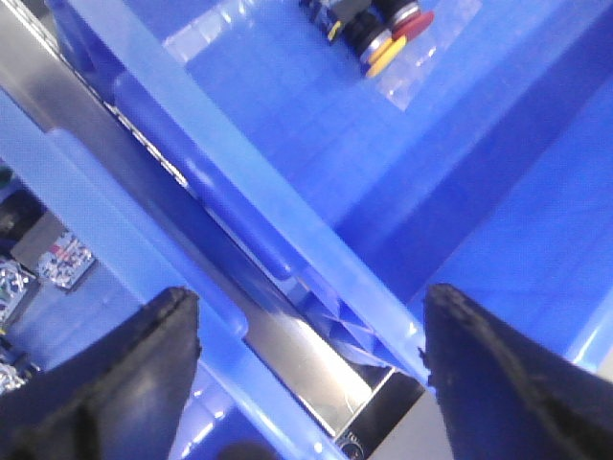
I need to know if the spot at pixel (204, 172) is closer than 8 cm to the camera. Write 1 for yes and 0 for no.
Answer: 0
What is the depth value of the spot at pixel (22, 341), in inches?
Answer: 11.3 in
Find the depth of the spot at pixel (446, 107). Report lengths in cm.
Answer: 38.8 cm
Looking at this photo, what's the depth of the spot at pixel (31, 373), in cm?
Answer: 27.8 cm
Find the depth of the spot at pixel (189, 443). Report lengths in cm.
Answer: 30.6 cm
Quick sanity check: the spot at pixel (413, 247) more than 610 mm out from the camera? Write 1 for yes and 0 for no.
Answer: 0
